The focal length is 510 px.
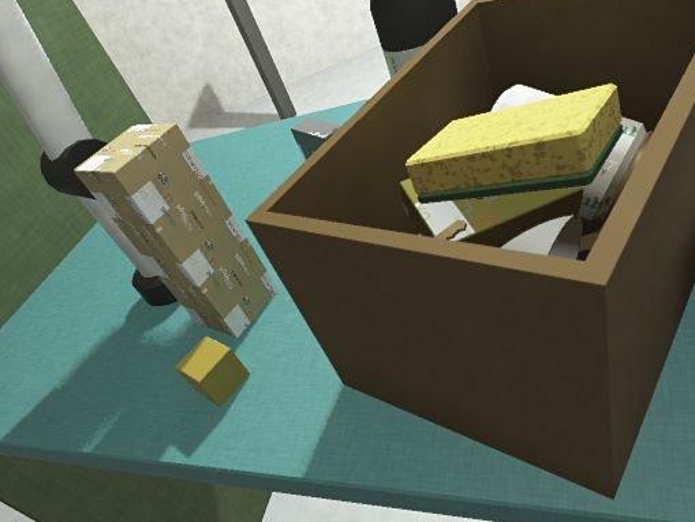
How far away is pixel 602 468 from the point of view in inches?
10.31

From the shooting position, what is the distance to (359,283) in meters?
0.277

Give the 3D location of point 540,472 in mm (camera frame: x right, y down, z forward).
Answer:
(116, 128, 303)

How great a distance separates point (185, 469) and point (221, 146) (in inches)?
24.37

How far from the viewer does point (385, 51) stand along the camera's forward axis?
1.629 ft

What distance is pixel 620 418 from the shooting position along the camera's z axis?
0.812 ft

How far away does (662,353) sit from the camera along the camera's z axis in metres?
0.313

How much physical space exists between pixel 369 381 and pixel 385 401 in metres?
0.022

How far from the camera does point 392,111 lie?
0.379 m

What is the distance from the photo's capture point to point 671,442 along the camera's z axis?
0.291 meters

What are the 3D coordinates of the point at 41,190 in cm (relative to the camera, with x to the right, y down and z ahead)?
(-45.9, -10.4, 76.3)

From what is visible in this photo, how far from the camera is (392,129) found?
0.383 metres

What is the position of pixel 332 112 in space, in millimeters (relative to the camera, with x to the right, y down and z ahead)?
(-25, -236, 831)

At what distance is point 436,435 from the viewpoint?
345 millimetres
